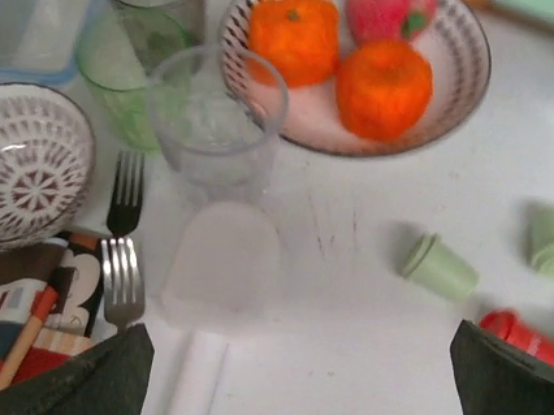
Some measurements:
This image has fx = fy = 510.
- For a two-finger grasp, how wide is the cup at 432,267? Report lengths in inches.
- Best guess: 1.1 in.
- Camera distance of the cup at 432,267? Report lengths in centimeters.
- The camera is 32.6 cm from the cup at 432,267.
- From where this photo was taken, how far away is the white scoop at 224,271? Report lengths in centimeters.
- 30.7 cm from the camera.
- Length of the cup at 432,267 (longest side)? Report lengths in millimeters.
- 47 mm.
